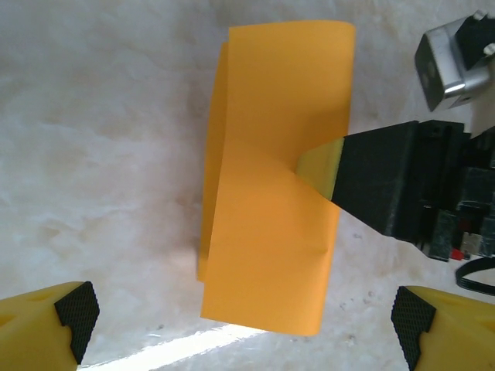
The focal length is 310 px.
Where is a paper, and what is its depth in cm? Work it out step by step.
Pixel: (281, 102)
Edges: (256, 327), (289, 22)
Size in pixels = √((289 − 256)² + (327 − 22)²) = 307 px
True size ≈ 20.0 cm
Depth = focal length × true size ÷ size in pixels = 310 × 20.0 ÷ 307 = 20.2 cm
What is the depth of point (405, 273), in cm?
38.7
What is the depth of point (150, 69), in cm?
25.2
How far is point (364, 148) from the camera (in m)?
0.160
